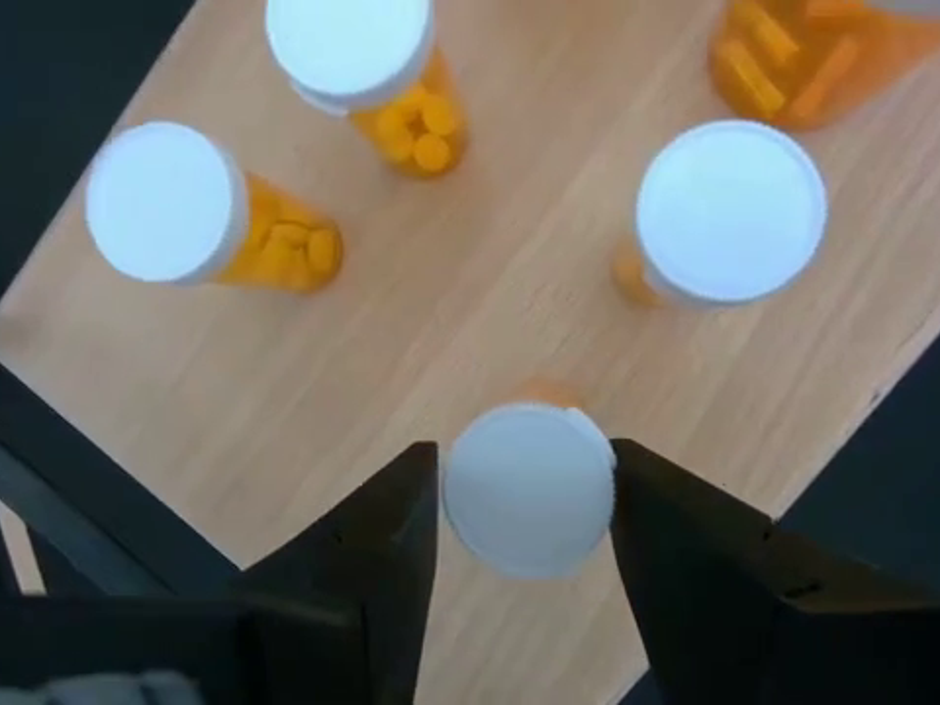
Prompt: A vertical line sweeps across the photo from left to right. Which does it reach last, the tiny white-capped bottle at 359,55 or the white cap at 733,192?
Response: the white cap

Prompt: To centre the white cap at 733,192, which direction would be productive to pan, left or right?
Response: right

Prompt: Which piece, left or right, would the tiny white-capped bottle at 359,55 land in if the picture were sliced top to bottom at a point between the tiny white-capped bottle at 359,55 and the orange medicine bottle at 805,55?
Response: left

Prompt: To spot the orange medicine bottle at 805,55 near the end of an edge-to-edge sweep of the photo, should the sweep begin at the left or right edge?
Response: left

